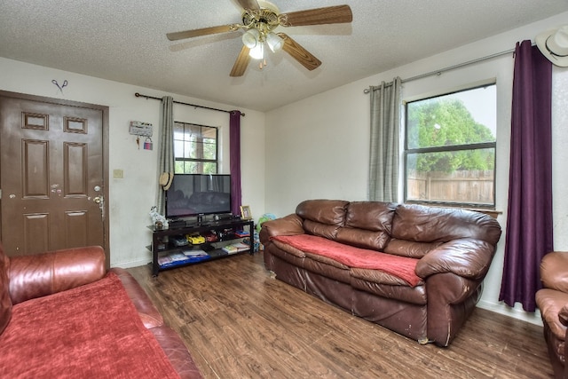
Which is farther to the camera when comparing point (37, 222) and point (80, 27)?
point (37, 222)

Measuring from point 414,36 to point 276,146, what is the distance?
276 centimetres

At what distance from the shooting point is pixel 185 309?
2389 millimetres

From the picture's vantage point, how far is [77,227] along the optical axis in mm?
3221

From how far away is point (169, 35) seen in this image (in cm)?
180

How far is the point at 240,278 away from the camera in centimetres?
314

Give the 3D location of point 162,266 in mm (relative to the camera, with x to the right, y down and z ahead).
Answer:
(-1545, 985, 3326)

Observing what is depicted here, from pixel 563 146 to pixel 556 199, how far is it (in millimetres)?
422

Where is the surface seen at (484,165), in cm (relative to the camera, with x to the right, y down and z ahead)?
(195, -23, 254)

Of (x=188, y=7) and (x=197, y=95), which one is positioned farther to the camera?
(x=197, y=95)

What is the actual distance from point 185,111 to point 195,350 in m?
3.33

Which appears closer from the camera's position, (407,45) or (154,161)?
(407,45)

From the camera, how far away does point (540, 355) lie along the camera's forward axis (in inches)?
69.1

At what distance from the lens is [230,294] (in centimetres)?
271

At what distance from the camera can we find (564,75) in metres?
2.04

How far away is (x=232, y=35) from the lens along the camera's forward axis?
91.7 inches

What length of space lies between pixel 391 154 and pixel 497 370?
6.68 feet

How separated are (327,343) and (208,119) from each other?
3605 mm

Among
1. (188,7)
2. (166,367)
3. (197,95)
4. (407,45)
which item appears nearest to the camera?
(166,367)

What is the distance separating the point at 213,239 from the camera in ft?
12.5

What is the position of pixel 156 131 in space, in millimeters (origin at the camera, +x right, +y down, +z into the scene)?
(-1833, -830, 3754)

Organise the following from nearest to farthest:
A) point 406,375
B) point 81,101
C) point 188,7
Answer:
point 406,375
point 188,7
point 81,101

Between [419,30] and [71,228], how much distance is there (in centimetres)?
432
